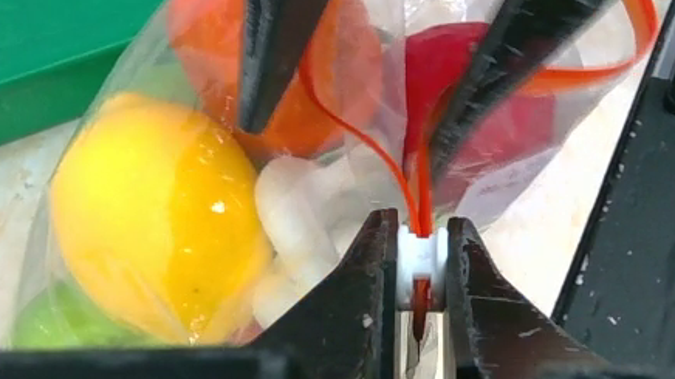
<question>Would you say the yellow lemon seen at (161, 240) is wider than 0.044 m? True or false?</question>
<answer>true</answer>
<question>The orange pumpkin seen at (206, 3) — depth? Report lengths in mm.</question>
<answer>Depth: 220 mm.</answer>
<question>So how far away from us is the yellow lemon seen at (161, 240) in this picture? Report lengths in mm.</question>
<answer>About 196 mm.</answer>
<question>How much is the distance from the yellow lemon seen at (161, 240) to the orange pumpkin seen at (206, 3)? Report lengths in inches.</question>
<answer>~3.1 in</answer>
